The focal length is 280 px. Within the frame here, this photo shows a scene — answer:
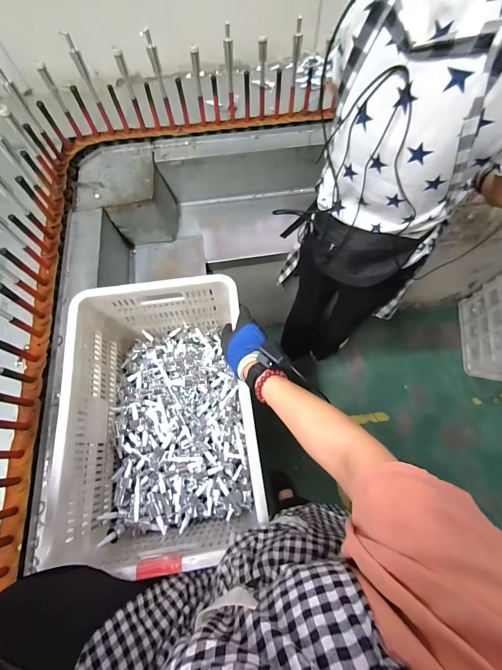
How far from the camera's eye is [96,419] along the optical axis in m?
0.623

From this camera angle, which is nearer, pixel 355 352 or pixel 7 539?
pixel 7 539

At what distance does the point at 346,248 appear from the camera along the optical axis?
0.692 meters

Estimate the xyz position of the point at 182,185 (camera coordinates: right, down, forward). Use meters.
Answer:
(-0.257, -0.557, 1.050)

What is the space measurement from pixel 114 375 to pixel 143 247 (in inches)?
20.81

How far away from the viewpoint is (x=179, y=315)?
766 mm

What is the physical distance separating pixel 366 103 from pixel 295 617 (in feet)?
2.258

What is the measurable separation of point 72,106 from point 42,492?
1099 millimetres

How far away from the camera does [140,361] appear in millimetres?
791

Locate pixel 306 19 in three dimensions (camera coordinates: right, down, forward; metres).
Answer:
(0.219, -1.236, 1.105)

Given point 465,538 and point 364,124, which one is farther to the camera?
point 364,124

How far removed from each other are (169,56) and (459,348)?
1.985 metres

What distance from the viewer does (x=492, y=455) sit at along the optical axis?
1386 millimetres

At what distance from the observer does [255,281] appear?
145.4 centimetres

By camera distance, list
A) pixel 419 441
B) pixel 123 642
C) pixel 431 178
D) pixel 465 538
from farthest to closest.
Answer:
1. pixel 419 441
2. pixel 431 178
3. pixel 123 642
4. pixel 465 538

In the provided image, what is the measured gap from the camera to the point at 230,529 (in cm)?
55.3

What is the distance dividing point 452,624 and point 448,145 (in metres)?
0.579

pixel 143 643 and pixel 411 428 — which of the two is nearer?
pixel 143 643

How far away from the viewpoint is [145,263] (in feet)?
3.527

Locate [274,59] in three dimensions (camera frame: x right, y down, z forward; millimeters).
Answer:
(97, -1145, 1169)

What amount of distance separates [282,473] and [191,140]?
4.794ft

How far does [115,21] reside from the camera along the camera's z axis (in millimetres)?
1015

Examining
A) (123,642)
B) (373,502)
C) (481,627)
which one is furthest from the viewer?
(123,642)
